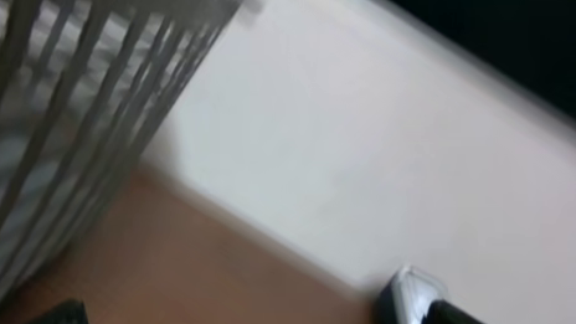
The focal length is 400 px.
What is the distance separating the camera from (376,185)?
61.4cm

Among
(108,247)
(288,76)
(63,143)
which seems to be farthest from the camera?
(288,76)

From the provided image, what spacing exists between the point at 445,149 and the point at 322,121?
0.583ft

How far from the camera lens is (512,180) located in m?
0.597

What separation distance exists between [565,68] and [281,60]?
370 mm

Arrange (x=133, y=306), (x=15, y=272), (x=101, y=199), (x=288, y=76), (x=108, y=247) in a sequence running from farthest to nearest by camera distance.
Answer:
(x=288, y=76), (x=108, y=247), (x=133, y=306), (x=101, y=199), (x=15, y=272)

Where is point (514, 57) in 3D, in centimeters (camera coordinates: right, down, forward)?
(29.4, -13.6, 55.7)

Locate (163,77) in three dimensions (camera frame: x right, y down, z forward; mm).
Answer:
(-76, -51, 240)

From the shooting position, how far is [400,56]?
22.17 inches

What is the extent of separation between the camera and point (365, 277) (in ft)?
2.144

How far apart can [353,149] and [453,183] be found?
6.00 inches

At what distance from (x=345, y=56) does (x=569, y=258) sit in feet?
1.461

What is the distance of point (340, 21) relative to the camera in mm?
557

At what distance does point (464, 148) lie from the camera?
590 mm

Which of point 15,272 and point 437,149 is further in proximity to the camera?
point 437,149

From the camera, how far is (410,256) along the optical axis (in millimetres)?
638

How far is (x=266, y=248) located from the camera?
622 millimetres

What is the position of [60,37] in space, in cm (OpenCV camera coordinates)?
(-6.6, -3.6, 11.2)

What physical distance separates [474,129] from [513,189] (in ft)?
0.349

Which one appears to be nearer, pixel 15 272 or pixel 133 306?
pixel 15 272

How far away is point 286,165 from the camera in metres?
0.616

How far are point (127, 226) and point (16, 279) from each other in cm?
21.8

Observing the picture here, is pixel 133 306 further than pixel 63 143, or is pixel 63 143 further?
pixel 133 306
